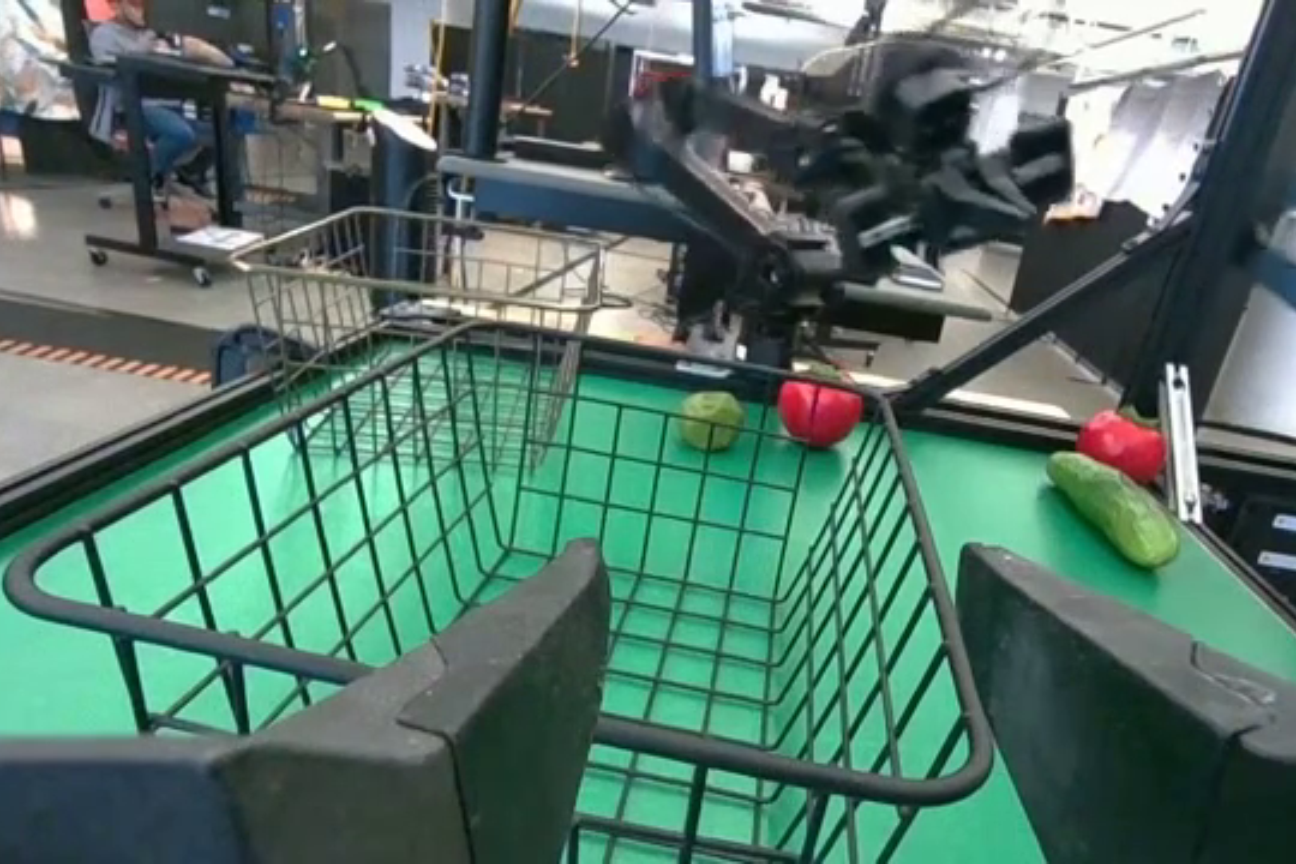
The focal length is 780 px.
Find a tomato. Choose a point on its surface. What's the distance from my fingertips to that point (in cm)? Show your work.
Where the fingertips would meet: at (789, 576), depth ~ 11.0 cm
Tomato: at (1119, 442), depth ~ 65.9 cm
Forward = object depth - fingertip depth = 65.9 - 11.0 = 54.9 cm
Right of the fingertips ~ 33.3 cm
Down from the fingertips ~ -1.7 cm
Distance = sqrt(forward**2 + right**2 + down**2) = sqrt(54.9**2 + 33.3**2 + (-1.7)**2) = 64.2 cm
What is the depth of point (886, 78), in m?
0.62
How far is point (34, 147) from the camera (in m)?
4.32
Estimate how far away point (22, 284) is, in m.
3.34
